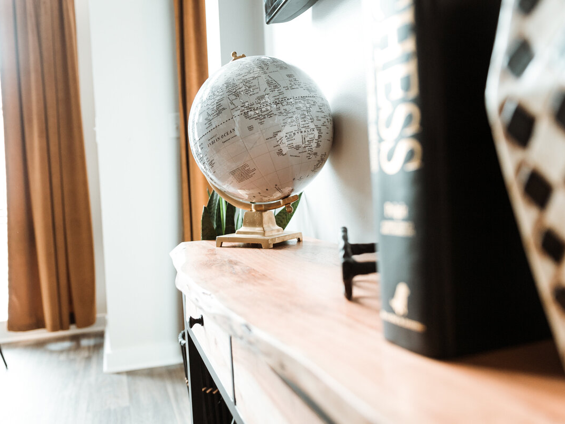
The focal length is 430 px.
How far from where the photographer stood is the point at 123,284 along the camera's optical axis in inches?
94.3

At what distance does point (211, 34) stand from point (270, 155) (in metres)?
0.87

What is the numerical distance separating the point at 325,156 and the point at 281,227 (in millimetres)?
248

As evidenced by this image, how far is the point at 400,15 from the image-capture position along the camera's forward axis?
27cm

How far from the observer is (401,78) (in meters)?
0.27

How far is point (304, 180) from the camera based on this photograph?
2.82 feet

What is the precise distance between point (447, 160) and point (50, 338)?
3.39m

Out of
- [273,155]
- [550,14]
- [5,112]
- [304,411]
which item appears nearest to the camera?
[550,14]

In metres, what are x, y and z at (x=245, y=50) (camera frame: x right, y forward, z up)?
(-0.12, 1.39, 0.52)

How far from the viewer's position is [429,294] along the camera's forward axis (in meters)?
0.26

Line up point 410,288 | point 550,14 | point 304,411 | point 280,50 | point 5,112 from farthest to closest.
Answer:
point 5,112 → point 280,50 → point 304,411 → point 410,288 → point 550,14

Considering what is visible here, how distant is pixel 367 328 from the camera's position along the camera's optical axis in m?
0.34

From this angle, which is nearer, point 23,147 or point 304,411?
point 304,411

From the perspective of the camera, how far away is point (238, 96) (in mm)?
779

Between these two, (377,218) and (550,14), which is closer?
(550,14)

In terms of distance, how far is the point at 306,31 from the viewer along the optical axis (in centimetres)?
105

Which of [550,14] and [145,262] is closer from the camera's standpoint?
[550,14]

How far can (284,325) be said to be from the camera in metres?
0.35

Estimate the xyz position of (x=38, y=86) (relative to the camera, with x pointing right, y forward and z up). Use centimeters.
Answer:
(-163, 289, 84)

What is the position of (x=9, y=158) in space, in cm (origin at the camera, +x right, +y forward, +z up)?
(-182, 290, 36)

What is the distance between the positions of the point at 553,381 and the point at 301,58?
993mm

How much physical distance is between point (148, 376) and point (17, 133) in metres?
1.84

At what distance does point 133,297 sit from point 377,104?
2370 millimetres
